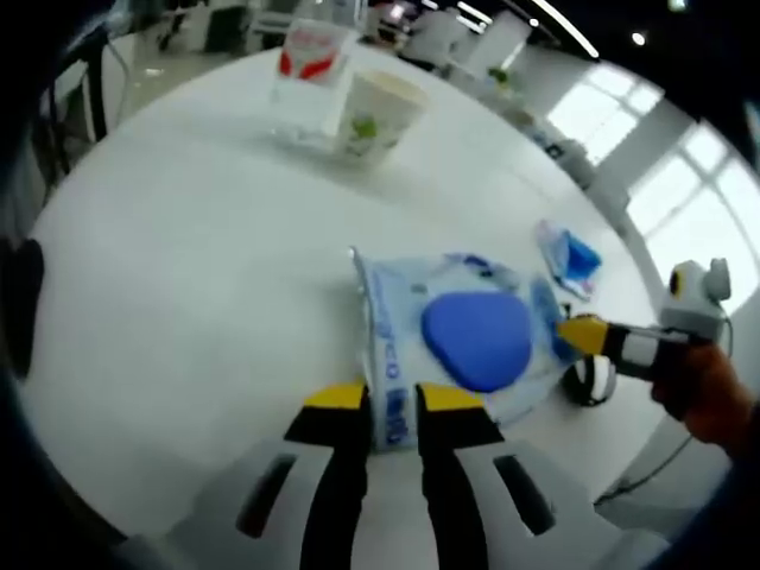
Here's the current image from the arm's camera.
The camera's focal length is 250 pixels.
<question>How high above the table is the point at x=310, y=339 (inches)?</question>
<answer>It's 0.0 inches up.</answer>
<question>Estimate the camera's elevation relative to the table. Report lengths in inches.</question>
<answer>The camera is at 4.9 inches.</answer>
